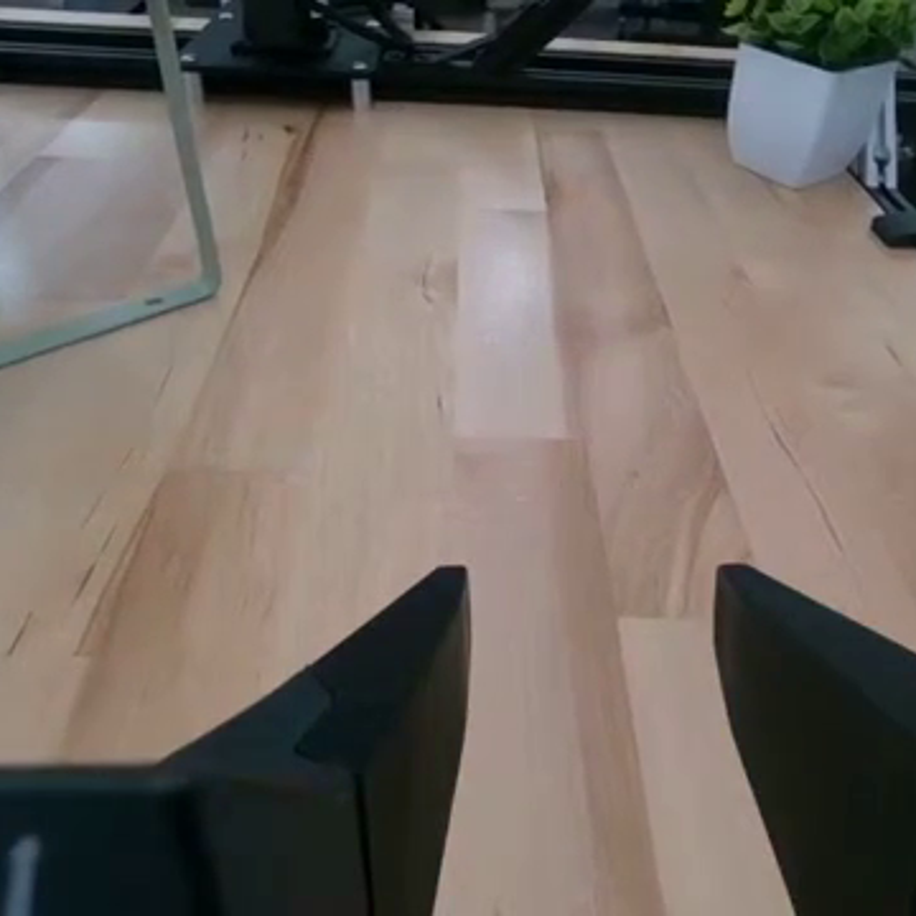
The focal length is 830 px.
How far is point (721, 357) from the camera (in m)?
0.337
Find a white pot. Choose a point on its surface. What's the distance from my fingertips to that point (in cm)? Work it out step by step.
Where the fingertips would meet: pixel (599, 609), depth ≈ 11.0 cm
White pot: pixel (802, 115), depth ≈ 44.9 cm
Forward = object depth - fingertip depth = 44.9 - 11.0 = 33.9 cm
Right of the fingertips ≈ 14.3 cm
Down from the fingertips ≈ -21.1 cm
Total distance = √(forward² + right² + down²) = √(33.9² + 14.3² + (-21.1)²) = 42.4 cm
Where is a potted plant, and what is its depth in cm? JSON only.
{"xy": [818, 52], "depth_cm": 43.0}
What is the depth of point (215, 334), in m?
0.324
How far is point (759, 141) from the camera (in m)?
0.476
